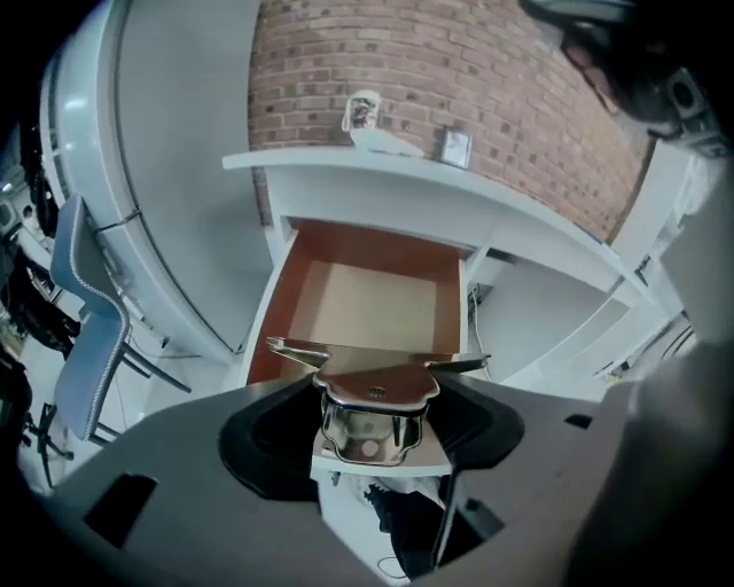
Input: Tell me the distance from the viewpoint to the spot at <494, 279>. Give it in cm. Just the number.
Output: 75.8
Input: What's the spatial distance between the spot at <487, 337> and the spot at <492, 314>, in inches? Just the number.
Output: 4.4
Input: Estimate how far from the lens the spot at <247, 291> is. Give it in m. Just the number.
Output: 0.711
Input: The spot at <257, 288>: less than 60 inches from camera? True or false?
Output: True.
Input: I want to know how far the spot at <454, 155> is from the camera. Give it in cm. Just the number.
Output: 48.6
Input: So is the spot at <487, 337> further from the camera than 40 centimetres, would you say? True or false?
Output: True.
